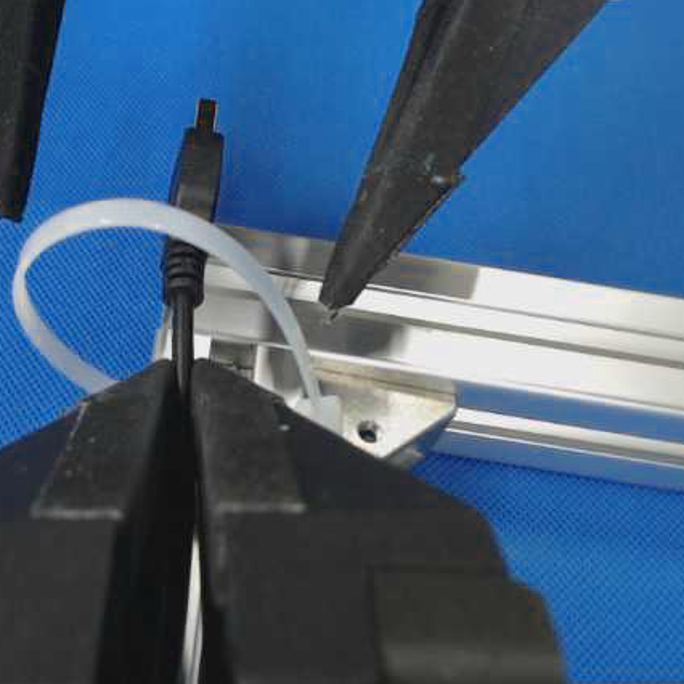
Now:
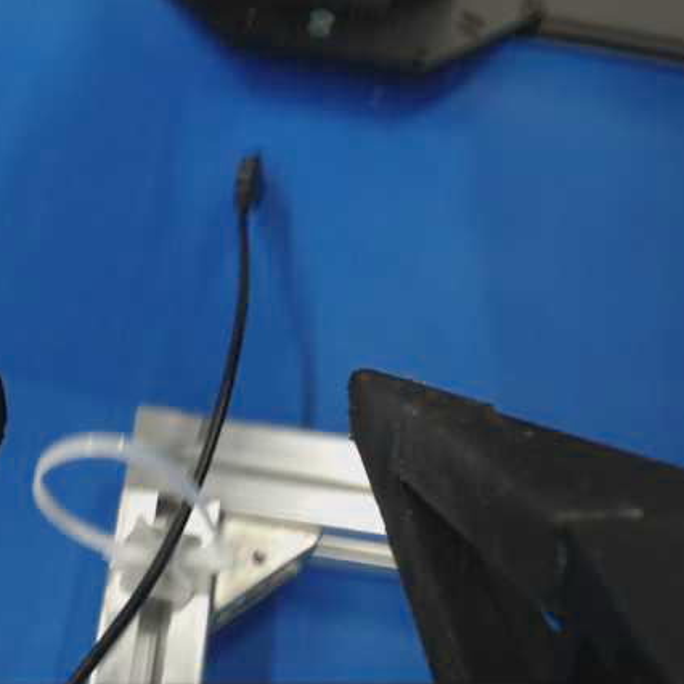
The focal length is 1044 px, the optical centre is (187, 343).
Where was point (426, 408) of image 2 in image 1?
on the gripper
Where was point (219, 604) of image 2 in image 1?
hidden
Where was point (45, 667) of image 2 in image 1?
hidden
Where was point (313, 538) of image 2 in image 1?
[448, 406]
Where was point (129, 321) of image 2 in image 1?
[162, 119]
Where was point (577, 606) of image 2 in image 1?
on the gripper
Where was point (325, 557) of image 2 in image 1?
[463, 437]
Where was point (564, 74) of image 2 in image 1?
out of view
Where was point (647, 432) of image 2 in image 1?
out of view
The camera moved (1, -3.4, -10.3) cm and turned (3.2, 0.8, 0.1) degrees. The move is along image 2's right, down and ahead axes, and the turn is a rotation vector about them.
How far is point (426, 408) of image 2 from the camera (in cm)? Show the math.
Match in image 1: it moves with the camera, so can't triangulate
Depth ≈ 12.6 cm
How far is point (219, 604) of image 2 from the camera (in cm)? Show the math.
Match in image 1: hidden, so can't triangulate
Depth ≈ 28.4 cm
